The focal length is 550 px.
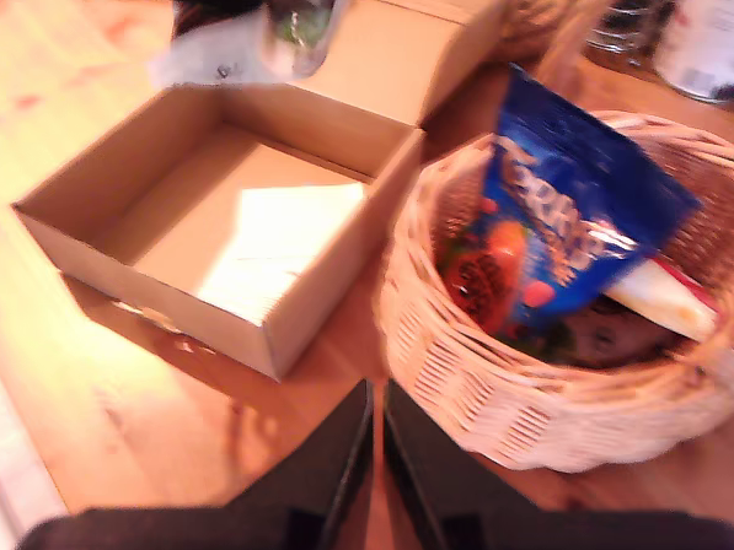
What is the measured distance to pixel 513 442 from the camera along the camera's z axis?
28.0cm

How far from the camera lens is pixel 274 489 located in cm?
8.3

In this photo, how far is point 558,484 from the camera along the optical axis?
32.5 cm

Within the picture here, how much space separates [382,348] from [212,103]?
0.896ft

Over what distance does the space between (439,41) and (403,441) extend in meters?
0.463

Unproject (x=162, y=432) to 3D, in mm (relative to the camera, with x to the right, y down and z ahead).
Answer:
(-126, 98, 346)

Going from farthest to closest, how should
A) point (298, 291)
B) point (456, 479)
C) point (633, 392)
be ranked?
1. point (298, 291)
2. point (633, 392)
3. point (456, 479)

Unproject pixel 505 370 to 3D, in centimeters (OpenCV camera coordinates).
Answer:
(6.0, 4.1, 24.1)

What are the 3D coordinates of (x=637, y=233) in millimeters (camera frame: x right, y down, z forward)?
(116, -18, 239)

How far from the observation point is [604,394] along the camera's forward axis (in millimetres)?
233

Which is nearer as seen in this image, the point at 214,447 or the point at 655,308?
the point at 655,308

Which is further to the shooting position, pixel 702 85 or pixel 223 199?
pixel 702 85

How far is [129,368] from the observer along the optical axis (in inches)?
14.65

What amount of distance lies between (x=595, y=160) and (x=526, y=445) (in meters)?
0.140

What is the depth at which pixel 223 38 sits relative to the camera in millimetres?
246

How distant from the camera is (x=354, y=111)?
1.400 ft

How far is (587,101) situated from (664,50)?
93 mm

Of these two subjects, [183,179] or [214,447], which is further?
[183,179]

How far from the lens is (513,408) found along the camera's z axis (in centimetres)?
25.2

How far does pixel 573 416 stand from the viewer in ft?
0.790

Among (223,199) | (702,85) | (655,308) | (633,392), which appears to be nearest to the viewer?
(633,392)

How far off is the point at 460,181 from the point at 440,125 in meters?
0.223

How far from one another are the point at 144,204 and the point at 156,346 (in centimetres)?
13.9
